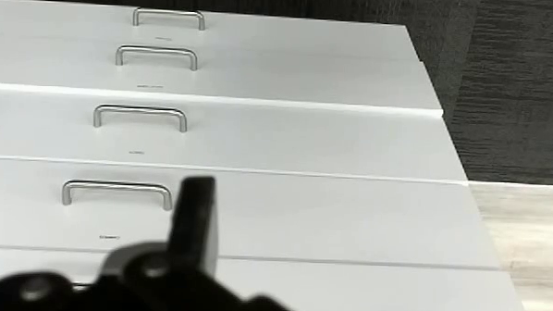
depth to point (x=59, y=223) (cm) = 66.5
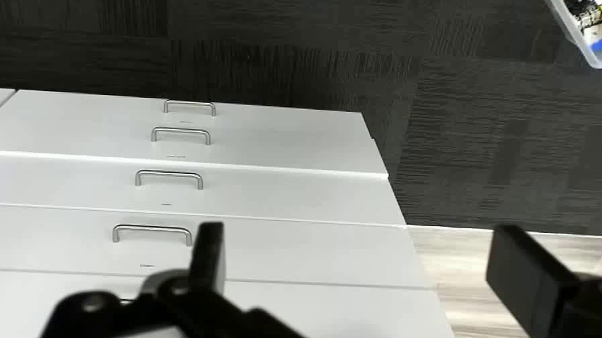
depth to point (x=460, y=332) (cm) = 174.4
